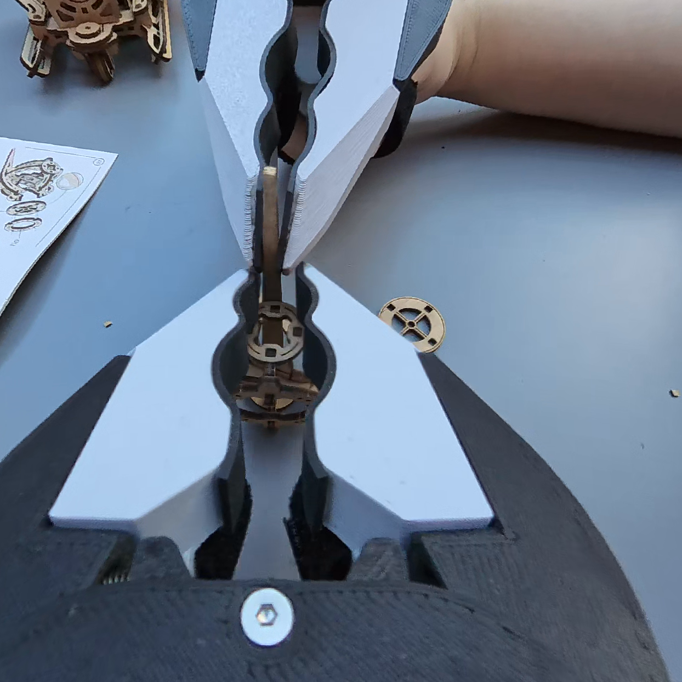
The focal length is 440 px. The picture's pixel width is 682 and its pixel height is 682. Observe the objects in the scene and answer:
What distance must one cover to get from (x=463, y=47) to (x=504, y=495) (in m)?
0.239

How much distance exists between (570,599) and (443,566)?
0.049ft

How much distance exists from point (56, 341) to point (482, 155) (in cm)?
24.8

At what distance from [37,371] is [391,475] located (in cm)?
17.4

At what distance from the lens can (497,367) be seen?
20.1 centimetres

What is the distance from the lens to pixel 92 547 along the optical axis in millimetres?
59

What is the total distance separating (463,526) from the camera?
69mm

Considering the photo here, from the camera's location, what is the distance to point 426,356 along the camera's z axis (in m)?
0.099

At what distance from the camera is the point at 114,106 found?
0.261 meters

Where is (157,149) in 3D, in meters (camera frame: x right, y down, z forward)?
(-0.111, -0.116, 0.245)

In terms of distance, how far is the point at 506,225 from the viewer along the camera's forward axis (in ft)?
0.785

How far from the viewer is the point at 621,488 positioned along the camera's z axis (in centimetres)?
18.3

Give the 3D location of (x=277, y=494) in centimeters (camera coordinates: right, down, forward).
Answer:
(-2.5, 5.7, 16.7)

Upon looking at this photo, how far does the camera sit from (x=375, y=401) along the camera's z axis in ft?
0.283

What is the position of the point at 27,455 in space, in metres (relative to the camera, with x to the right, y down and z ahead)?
(-0.052, 0.019, 0.069)

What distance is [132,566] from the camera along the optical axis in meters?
0.057
